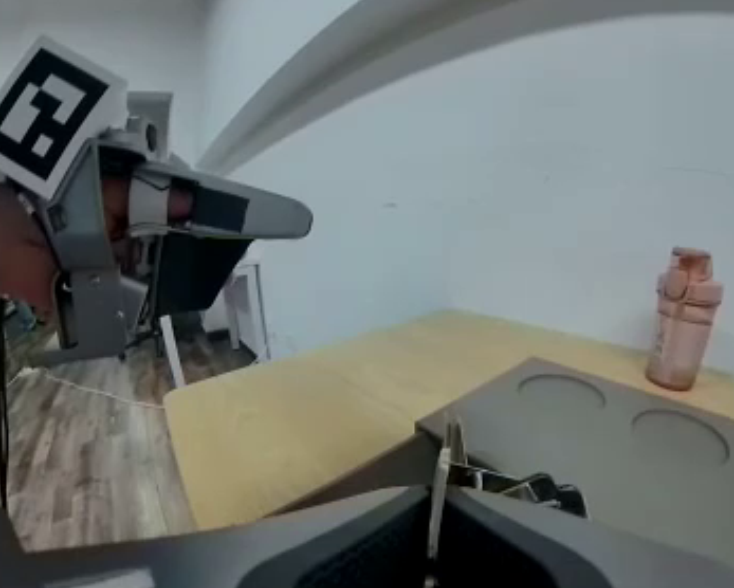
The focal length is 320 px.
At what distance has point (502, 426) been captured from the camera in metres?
0.211

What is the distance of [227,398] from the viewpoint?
386 mm

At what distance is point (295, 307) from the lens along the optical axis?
1.588m

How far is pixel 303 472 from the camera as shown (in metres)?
0.248

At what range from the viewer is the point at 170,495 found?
1088mm

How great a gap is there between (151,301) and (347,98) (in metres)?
1.054

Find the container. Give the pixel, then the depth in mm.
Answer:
(654, 455), 144 mm

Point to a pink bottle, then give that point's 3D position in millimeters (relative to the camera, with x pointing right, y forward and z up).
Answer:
(684, 318), at (379, 268, -16)

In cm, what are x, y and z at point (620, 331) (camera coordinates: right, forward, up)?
(44.0, 44.4, -5.3)

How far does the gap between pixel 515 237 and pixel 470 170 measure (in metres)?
0.190

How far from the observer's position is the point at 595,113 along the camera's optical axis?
0.441 meters

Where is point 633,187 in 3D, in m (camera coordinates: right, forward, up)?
(0.423, 0.406, 0.196)

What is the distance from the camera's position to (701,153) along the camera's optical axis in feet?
1.015

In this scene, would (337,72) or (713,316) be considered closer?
(713,316)

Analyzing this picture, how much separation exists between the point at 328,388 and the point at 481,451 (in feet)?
0.798

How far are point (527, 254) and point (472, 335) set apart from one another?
20.5cm

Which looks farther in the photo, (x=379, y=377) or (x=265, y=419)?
(x=379, y=377)

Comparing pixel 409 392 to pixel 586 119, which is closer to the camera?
pixel 409 392

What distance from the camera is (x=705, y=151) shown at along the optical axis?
0.303 meters
